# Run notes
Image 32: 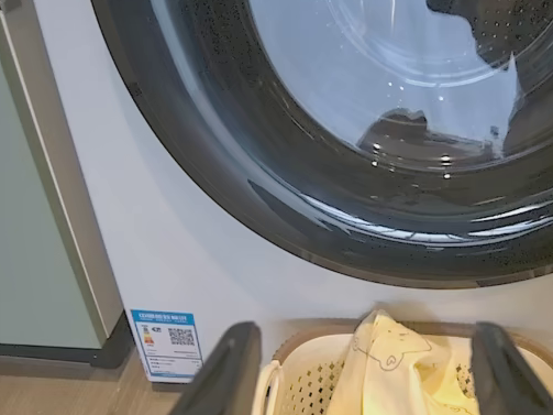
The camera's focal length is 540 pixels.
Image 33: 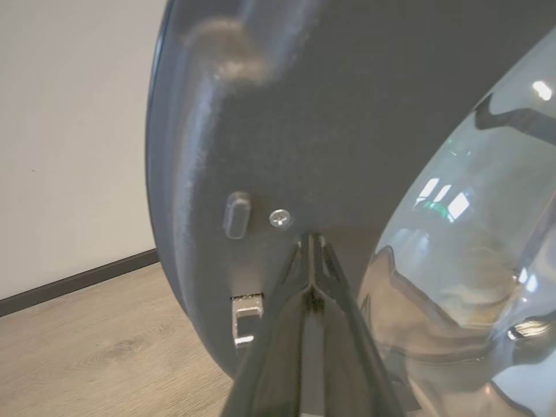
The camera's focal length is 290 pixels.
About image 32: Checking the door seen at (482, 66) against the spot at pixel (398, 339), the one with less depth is the door seen at (482, 66).
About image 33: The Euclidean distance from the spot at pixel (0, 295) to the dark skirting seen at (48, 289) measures 85 millimeters.
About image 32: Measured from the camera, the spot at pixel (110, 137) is 481 millimeters away.
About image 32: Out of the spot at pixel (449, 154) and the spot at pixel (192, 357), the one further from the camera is the spot at pixel (192, 357).
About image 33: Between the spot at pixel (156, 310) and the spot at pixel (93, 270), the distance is 185 millimeters.
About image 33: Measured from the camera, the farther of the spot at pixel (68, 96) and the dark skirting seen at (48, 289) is the dark skirting seen at (48, 289).
